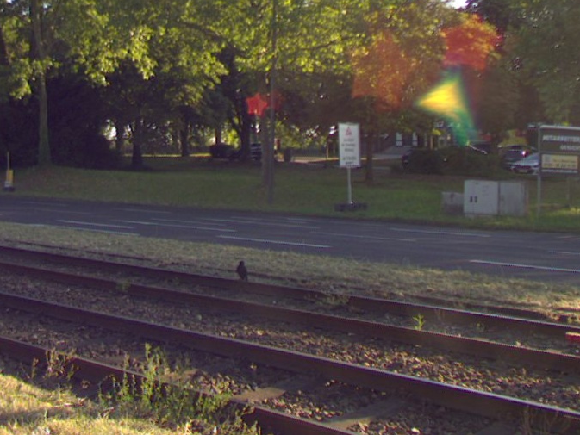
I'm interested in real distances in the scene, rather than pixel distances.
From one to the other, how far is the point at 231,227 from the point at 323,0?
15.3 meters

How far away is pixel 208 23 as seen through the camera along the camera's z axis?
39086 mm

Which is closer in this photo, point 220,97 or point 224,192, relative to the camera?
point 224,192

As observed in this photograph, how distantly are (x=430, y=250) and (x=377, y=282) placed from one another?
7.64 metres

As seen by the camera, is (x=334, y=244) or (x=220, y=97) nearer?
(x=334, y=244)

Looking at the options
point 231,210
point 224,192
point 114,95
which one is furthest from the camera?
point 114,95

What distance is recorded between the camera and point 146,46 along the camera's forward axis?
5209 centimetres

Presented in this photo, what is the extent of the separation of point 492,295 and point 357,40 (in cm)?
2482

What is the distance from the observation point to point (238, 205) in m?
36.6

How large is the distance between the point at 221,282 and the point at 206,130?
5139 centimetres

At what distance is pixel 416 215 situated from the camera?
31.4 meters

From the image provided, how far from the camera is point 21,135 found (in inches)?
2029

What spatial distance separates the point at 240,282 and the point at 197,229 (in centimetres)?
1184

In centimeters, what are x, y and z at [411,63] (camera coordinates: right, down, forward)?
(441, -563, 3327)

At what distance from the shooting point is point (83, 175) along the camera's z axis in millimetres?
48767

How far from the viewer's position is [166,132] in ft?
169

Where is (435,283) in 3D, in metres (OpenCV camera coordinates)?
(1.77, 0.78, 11.63)

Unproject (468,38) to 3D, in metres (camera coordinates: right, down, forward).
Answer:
(10.49, -10.64, 54.58)

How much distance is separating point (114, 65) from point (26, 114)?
7164 mm

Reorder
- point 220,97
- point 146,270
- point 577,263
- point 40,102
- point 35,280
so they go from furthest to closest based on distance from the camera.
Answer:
point 220,97
point 40,102
point 577,263
point 146,270
point 35,280

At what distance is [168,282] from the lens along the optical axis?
486 inches

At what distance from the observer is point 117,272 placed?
42.8ft

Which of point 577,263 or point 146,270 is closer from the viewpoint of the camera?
point 146,270
